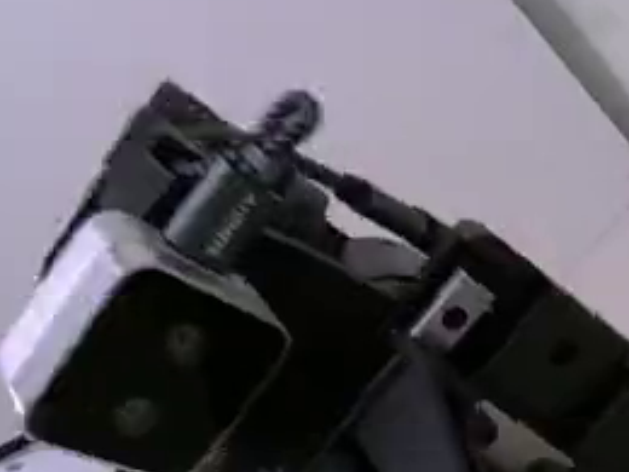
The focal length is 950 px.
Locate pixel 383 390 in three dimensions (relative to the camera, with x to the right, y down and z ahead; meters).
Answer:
(0.014, 0.032, 0.192)

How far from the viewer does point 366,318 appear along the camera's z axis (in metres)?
0.21

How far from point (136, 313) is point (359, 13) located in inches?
29.13

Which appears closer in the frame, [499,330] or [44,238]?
[499,330]

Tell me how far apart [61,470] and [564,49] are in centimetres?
75.1

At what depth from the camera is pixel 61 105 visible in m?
0.84

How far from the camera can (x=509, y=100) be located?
0.92 m

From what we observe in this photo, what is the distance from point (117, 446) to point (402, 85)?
0.74 meters

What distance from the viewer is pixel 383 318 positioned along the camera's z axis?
21.6cm

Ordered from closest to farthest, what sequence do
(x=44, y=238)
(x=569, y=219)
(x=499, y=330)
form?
(x=499, y=330), (x=44, y=238), (x=569, y=219)

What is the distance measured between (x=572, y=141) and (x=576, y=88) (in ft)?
0.17

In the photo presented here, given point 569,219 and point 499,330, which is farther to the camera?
point 569,219

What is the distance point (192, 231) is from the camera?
7.32 inches

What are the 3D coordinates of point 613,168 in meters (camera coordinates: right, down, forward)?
(0.301, -0.068, 0.952)

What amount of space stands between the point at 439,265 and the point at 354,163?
0.69m

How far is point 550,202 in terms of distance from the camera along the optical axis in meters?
0.94

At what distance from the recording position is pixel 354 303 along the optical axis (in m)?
0.21

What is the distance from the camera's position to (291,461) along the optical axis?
0.21 meters

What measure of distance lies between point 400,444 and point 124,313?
5.8cm

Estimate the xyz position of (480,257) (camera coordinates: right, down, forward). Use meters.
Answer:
(0.036, 0.005, 0.207)

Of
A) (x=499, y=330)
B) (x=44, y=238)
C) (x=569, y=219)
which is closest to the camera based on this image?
(x=499, y=330)

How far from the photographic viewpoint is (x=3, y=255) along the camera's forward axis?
84.6 centimetres
